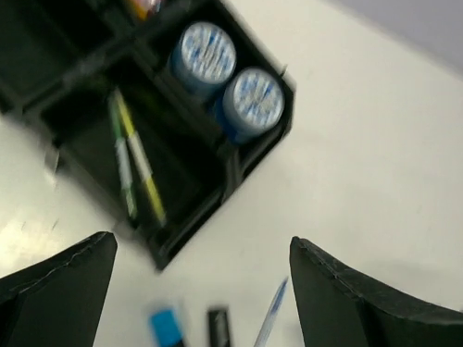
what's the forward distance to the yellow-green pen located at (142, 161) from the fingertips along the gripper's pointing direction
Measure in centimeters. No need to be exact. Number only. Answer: 19
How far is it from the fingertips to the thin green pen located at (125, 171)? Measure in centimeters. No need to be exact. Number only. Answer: 25
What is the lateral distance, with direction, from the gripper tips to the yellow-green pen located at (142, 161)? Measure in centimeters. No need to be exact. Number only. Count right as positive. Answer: -7
